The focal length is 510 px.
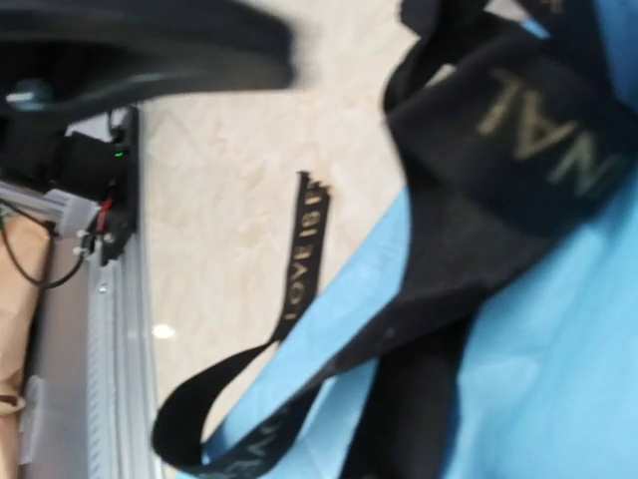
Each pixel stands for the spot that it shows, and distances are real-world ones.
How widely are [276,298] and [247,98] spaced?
0.15 meters

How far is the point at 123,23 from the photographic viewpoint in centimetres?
6.1

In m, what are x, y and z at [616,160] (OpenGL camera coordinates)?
(0.051, 0.013, -0.078)

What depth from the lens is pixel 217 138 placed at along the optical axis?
1.128 ft

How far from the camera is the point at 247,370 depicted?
23.5 centimetres

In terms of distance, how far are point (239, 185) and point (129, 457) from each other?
0.20 metres

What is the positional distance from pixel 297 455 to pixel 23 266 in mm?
706

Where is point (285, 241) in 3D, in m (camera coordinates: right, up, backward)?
(-0.014, -0.001, -0.241)

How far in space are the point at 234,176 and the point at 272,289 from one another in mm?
96

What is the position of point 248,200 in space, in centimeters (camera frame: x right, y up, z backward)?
(-3.7, 2.2, -28.3)

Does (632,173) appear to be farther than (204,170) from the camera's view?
No

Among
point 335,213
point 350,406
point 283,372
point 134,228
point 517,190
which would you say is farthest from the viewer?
point 134,228

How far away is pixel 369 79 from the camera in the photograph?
224mm

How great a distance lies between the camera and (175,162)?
40.0 cm

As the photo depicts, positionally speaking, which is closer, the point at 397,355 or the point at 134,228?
the point at 397,355

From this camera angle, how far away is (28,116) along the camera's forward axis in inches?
3.98

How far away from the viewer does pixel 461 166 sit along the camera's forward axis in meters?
0.08

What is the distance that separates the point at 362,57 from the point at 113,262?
0.32m

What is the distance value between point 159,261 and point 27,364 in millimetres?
470

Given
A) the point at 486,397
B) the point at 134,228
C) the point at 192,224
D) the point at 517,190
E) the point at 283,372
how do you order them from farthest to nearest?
the point at 134,228 > the point at 192,224 > the point at 283,372 > the point at 486,397 > the point at 517,190

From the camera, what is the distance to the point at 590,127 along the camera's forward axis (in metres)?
0.07

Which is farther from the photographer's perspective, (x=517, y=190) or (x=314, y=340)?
(x=314, y=340)

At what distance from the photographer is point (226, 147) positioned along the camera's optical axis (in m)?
0.33
